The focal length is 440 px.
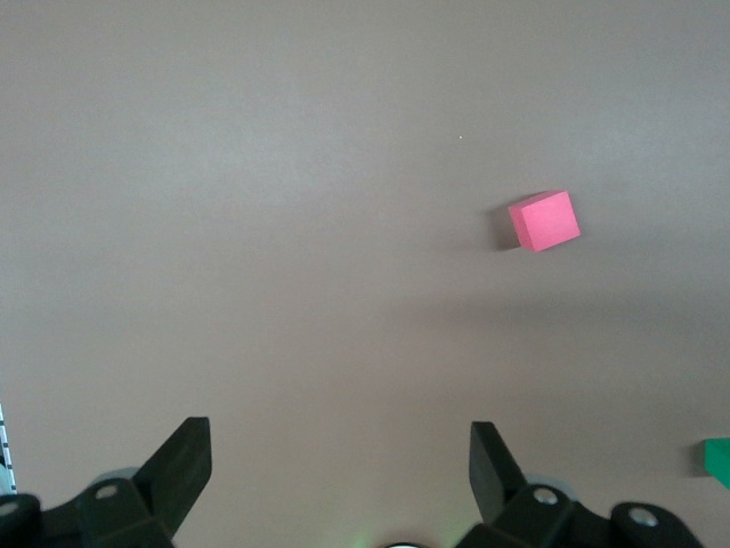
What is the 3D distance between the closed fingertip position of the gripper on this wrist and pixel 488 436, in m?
0.06

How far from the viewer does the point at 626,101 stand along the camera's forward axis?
1.868 ft

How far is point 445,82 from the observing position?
0.58 metres

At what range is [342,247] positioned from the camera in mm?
626

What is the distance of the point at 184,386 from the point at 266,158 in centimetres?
37.0

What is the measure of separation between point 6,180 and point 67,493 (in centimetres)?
50.8

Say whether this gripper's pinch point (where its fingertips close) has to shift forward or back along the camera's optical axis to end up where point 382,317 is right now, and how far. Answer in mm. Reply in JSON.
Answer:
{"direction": "forward", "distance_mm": 478}

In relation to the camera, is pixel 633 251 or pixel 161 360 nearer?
pixel 633 251

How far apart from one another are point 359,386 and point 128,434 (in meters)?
0.38

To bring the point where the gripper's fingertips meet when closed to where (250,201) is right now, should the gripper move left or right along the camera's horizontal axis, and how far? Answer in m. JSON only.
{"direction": "left", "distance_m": 0.156}

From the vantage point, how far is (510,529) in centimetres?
9.0

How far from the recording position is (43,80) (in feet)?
1.98

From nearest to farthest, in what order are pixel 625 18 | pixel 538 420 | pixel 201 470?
pixel 201 470 → pixel 625 18 → pixel 538 420

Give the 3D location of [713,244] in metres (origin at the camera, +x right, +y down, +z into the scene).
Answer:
(0.471, -0.046, 0.598)

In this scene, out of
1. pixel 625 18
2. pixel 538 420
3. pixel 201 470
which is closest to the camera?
pixel 201 470

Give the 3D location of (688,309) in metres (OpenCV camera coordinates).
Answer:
(0.450, 0.044, 0.616)

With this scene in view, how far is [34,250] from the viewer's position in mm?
652

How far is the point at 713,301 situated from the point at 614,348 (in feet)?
0.48

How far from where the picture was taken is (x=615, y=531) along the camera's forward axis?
96 mm

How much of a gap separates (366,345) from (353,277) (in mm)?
102

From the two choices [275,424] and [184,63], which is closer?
[184,63]

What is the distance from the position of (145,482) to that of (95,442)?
0.74m

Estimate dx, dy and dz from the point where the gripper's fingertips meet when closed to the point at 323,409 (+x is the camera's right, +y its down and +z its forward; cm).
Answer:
(-5.9, 13.7, 51.1)

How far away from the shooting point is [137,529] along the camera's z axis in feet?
0.28

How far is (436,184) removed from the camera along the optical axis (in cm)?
60.2

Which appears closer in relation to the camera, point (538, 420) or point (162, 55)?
point (162, 55)

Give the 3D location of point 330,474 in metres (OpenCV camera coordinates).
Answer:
(-0.061, 0.308, 0.696)
